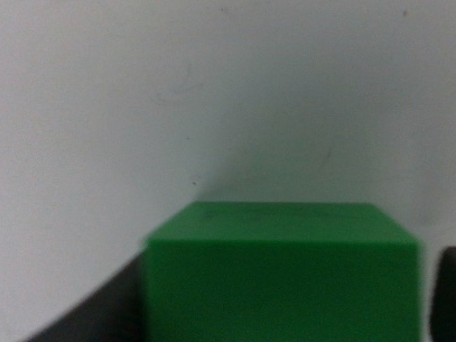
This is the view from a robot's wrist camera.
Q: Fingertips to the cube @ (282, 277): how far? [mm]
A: 37 mm.
